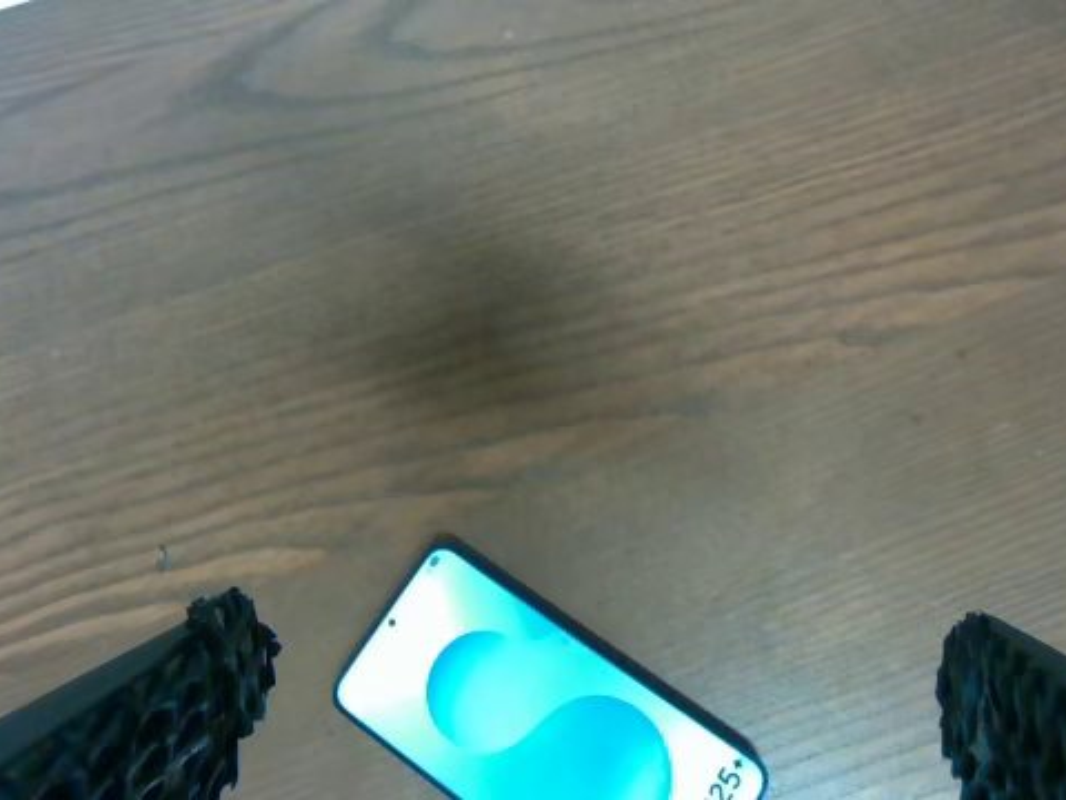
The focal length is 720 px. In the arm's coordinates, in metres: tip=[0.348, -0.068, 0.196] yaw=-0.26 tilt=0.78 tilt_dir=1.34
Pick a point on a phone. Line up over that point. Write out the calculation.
Phone: at (556, 701)
Spot straight below the gripper: (610, 649)
Error right in the image ≈ -0.021 m
Error up in the image ≈ -0.019 m
Image right, in the arm's axes = (cos(yaw), sin(yaw)) = (cos(-0.26), sin(-0.26)) = (0.966, -0.257)
Image up, in the arm's axes = (-sin(yaw), cos(yaw)) = (0.257, 0.966)
Move = error right × image right + error up × image up = -0.021 × (0.966, -0.257) + (-0.019) × (0.257, 0.966) = (-0.025, -0.013) m
New position = tip + move = (0.348, -0.068) + (-0.025, -0.013) = (0.323, -0.081) m
Length of the move = √((-0.025)² + (-0.013)²) = 0.028 m
Lined up already (within 0.02 m)? 0.028 ≥ 0.02, so no
